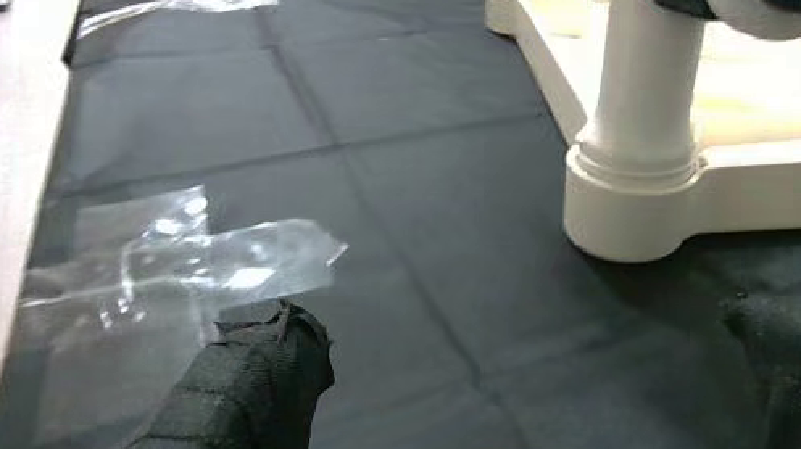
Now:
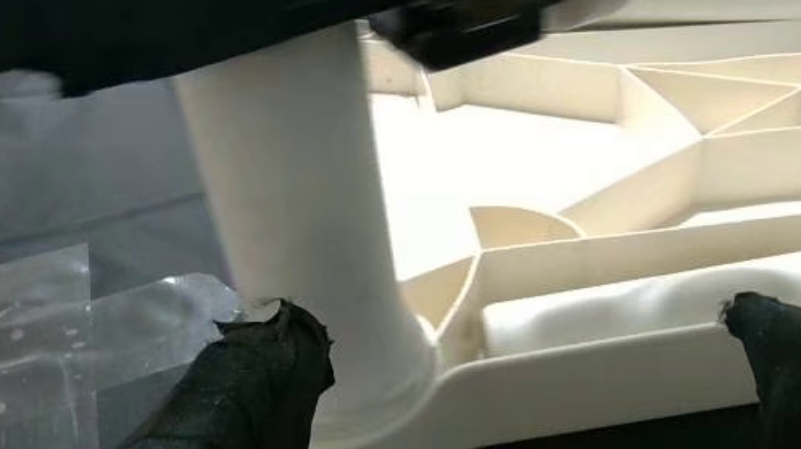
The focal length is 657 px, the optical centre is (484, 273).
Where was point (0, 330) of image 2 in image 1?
[134, 255]
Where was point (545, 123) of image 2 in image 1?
hidden
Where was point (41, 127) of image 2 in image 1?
[156, 85]
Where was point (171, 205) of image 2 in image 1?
[274, 160]
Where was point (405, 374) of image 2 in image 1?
moved
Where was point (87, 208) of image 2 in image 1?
[201, 157]
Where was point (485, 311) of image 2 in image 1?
moved
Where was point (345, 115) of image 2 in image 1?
moved
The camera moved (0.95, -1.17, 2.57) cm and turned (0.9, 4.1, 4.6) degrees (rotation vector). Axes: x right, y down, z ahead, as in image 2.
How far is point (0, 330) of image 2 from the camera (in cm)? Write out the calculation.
Same point in image 1: (134, 255)
Lens distortion: small
Corrected for the turn = (134, 255) rotated by (-0.9, -4.1, -4.6) degrees = (71, 296)
Parallax in x = 71 - 0 = 71 px
Pixels from centre = 71 - 484 = -413 px
Depth = (focal length * move right - pixels from centre * move ahead) / parallax = (657 * 0.95 - (-413) * 2.57) / 71 = (624.15 - (-1061.41)) / 71 = 1685.56 / 71 = 23.7 cm
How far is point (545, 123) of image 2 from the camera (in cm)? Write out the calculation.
Same point in image 1: hidden, so can't triangulate
Depth: about 34.8 cm
